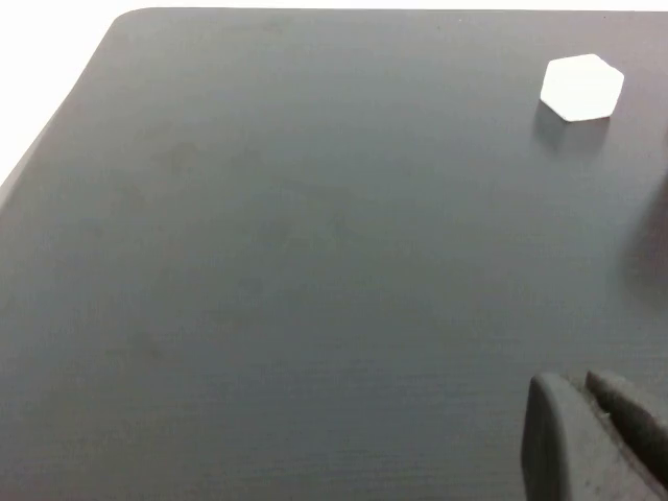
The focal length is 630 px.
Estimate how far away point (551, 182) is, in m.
0.348
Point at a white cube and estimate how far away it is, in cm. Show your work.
Position in the image: (580, 84)
Endpoints: (578, 56), (585, 119)
Size in pixels = √((585 − 578)² + (119 − 56)²) = 63 px
Actual size ≈ 4.2 cm
Depth = focal length × actual size / size in pixels = 630 × 4.2 / 63 = 42.0 cm
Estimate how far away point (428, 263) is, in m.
0.293
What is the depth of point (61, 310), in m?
0.263
